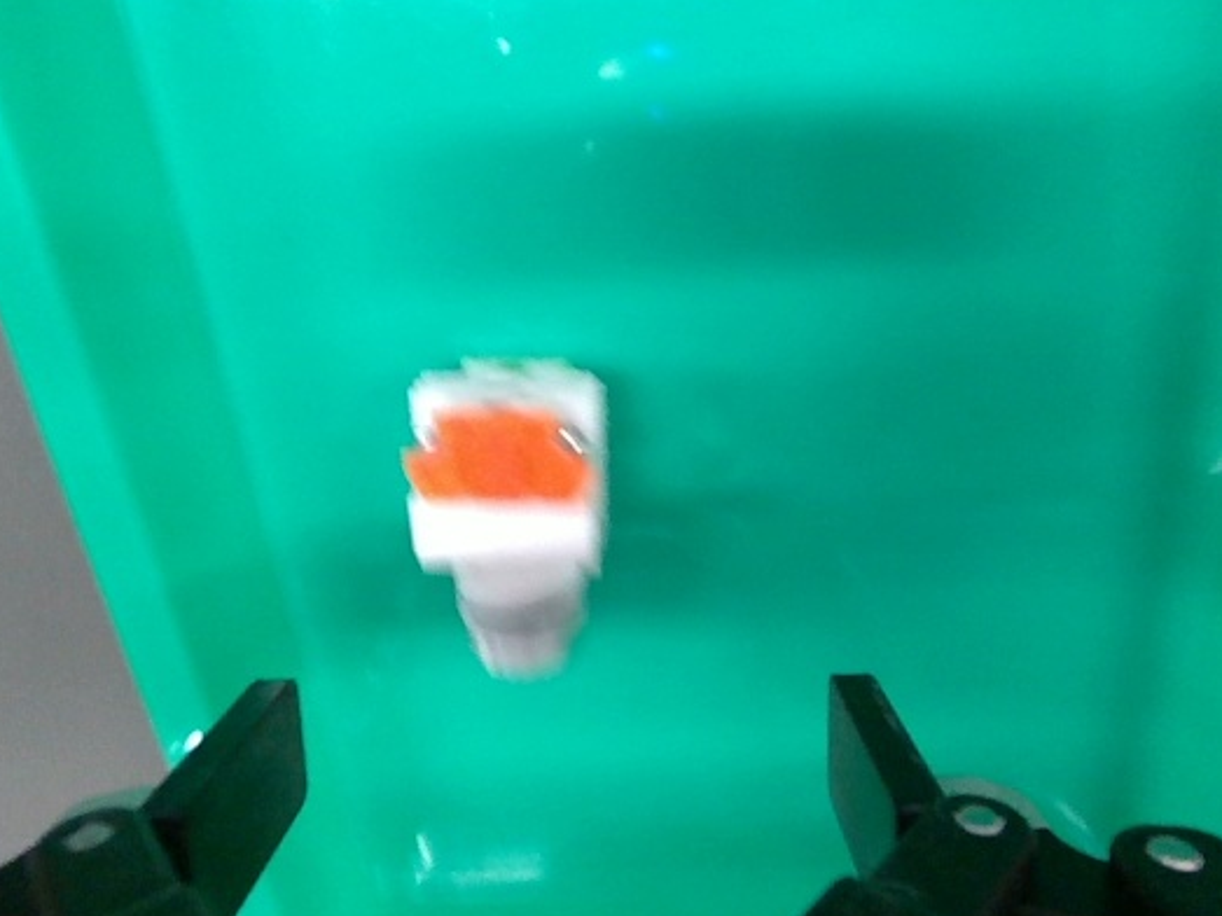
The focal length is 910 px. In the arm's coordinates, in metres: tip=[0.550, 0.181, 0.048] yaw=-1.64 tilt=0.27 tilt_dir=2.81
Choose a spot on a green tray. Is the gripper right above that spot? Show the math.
Green tray: pixel (924, 162)
Spot straight below the gripper: (600, 569)
Error right in the picture ~ 0.069 m
Error up in the picture ~ 0.095 m
Picture right, in the arm's axes = (cos(yaw), sin(yaw)) = (cos(-1.64), sin(-1.64)) = (-0.069, -0.998)
Picture up, in the arm's axes = (-sin(yaw), cos(yaw)) = (0.998, -0.069)
Move = error right * picture right + error up * picture up = 0.069 * (-0.069, -0.998) + 0.095 * (0.998, -0.069) = (0.090, -0.075) m
Goal = tip + move = (0.550, 0.181) + (0.090, -0.075) = (0.640, 0.106) m
Length of the move = sqrt(0.090**2 + (-0.075)**2) = 0.117 m
Lined up (within 0.02 m)? 0.117 >= 0.02, so no
